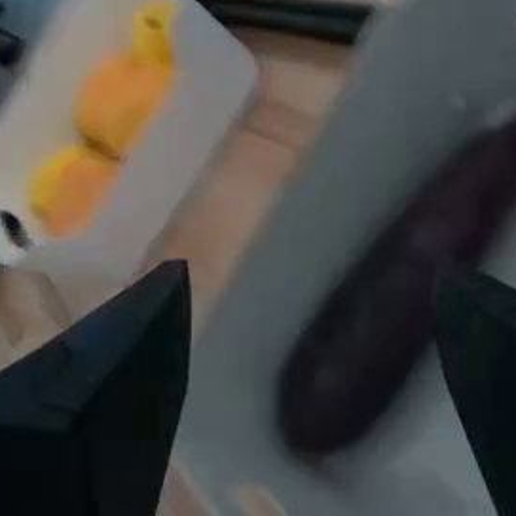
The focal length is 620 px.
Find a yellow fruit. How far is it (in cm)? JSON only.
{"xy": [74, 175], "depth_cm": 40.5}
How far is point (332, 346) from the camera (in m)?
0.235
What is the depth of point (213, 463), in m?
0.215
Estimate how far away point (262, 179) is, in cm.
35.8
